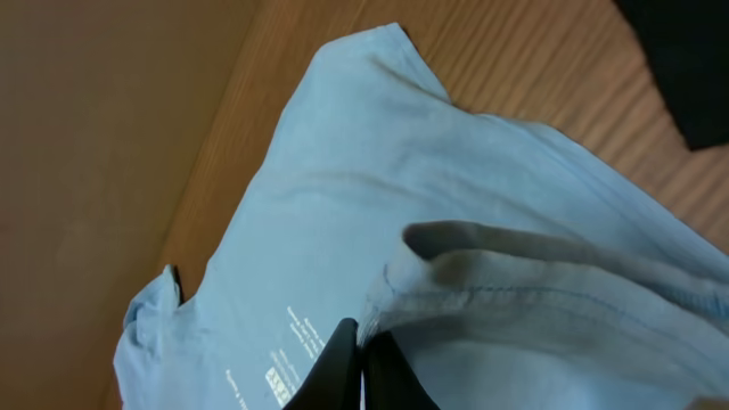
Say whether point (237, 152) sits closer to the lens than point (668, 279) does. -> no
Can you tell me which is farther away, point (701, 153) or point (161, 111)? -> point (161, 111)
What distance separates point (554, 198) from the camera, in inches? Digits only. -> 8.3
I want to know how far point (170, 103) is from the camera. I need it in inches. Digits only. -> 16.9
